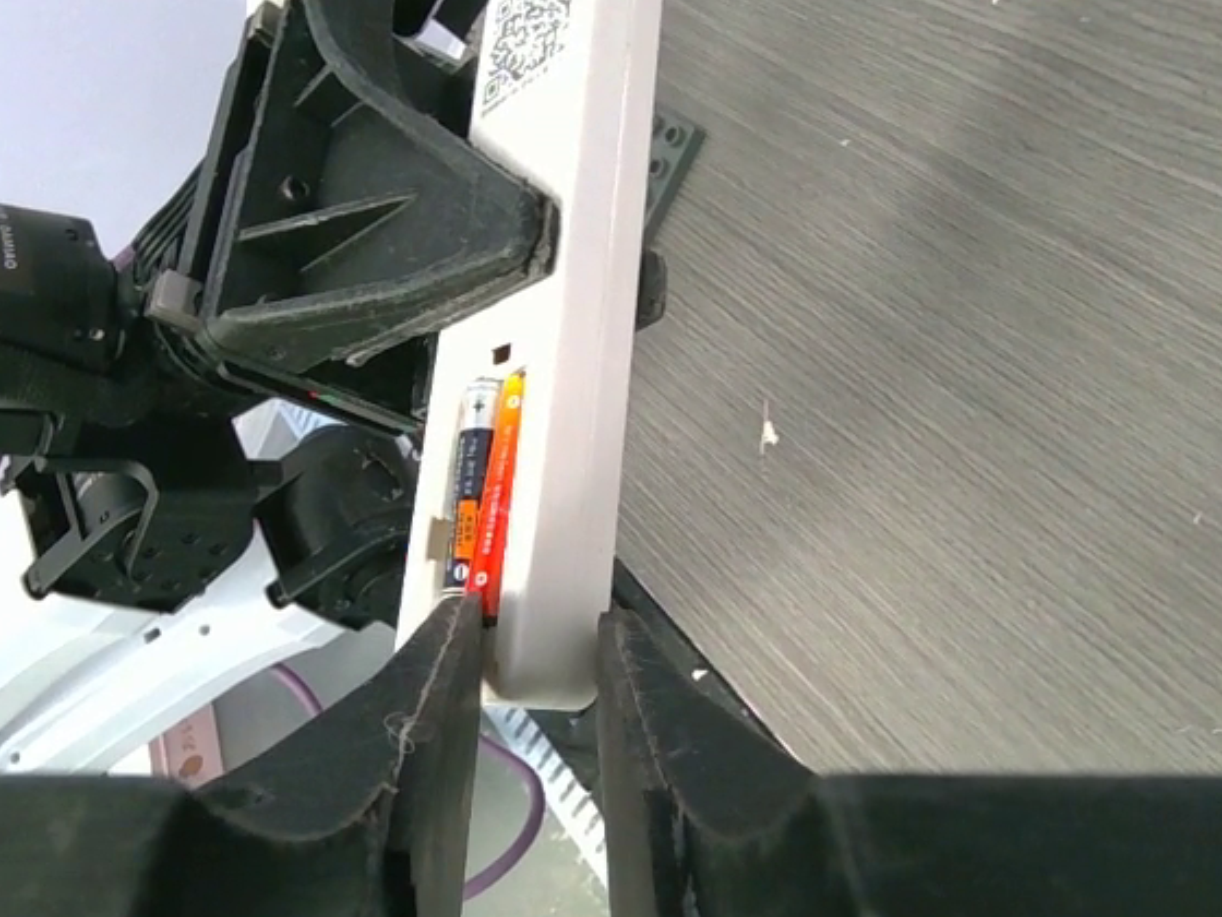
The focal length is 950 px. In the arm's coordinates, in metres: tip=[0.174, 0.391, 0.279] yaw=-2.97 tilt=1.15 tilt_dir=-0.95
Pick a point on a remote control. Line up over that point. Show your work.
Remote control: at (581, 317)
Going straight down, the gripper lands at: (538, 623)
Error right in the image ≈ 0.002 m
Error up in the image ≈ 0.050 m
Image right, in the arm's axes = (cos(yaw), sin(yaw)) = (cos(-2.97), sin(-2.97)) = (-0.985, -0.171)
Image up, in the arm's axes = (-sin(yaw), cos(yaw)) = (0.171, -0.985)
Move = error right · image right + error up · image up = 0.002 · (-0.985, -0.171) + 0.050 · (0.171, -0.985) = (0.007, -0.050) m
New position = tip + move = (0.174, 0.391) + (0.007, -0.050) = (0.181, 0.341) m
Distance to move = √(0.007² + (-0.050)²) = 0.050 m
Already lined up (within 0.02 m)? 0.050 ≥ 0.02, so no
